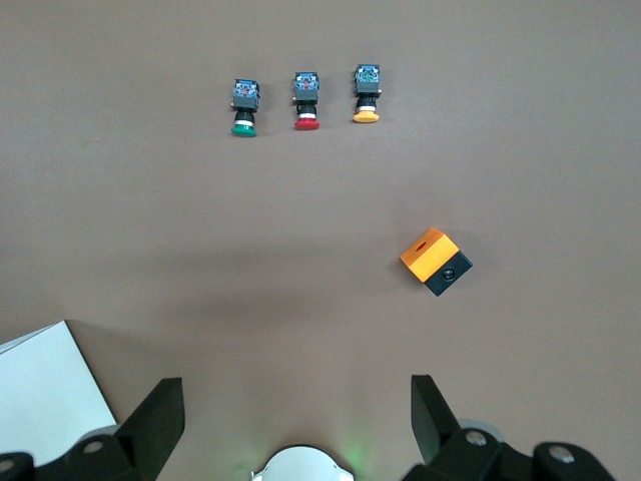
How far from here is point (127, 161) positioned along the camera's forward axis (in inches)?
24.49

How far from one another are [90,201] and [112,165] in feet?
0.24

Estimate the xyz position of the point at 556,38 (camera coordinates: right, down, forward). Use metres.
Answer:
(0.352, -0.307, 0.578)

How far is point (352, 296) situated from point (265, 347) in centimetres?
17.6

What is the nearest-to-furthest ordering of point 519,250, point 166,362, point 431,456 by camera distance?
point 431,456, point 519,250, point 166,362

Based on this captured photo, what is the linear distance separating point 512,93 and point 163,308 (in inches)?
26.20

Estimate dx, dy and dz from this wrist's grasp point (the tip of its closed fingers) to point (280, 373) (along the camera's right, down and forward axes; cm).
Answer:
(-6.3, 17.2, 51.9)

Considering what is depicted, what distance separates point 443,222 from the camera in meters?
0.63

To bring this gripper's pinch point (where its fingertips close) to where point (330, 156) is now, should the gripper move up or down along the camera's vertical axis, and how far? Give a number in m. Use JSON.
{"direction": "up", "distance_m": 0.195}

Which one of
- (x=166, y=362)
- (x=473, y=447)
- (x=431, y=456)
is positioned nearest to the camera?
(x=473, y=447)

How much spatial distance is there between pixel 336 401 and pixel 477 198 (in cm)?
42.5

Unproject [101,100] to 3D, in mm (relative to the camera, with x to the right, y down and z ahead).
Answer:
(-349, -223, 606)

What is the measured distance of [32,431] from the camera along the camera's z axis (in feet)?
1.74

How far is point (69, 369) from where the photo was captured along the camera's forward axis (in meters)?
0.64

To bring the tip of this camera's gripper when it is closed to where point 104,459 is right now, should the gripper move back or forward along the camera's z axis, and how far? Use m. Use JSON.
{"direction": "back", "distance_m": 0.065}

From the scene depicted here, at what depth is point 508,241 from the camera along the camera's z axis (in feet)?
2.08

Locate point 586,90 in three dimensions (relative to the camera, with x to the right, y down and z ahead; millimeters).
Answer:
(405, -233, 590)

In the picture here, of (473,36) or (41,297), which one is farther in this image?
(41,297)

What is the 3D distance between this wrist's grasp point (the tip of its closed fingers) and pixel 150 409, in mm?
60

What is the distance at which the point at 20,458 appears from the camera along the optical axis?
99mm

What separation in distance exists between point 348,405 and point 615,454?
49.5cm

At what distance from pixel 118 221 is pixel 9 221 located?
0.609ft

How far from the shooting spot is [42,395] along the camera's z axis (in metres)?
0.57

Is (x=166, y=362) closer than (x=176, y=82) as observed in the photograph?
No

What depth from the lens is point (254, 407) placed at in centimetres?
69.5

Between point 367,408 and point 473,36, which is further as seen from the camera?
point 367,408

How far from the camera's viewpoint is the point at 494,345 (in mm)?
666
